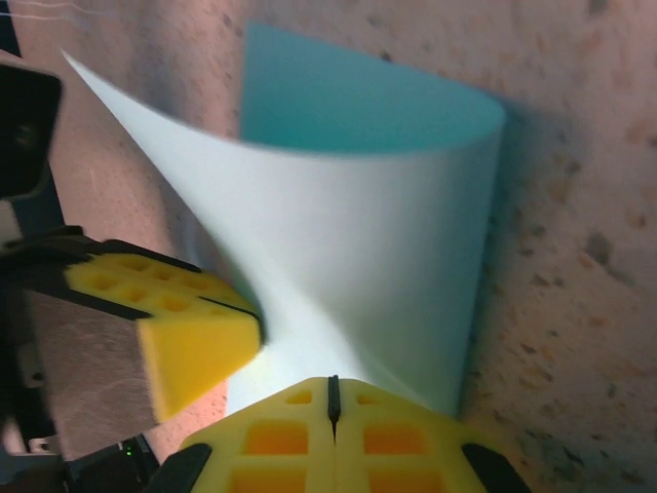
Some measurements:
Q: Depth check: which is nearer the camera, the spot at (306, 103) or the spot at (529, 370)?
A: spot at (529, 370)
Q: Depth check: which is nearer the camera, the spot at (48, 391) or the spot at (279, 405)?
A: spot at (279, 405)
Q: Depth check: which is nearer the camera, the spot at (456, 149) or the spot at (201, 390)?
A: spot at (456, 149)
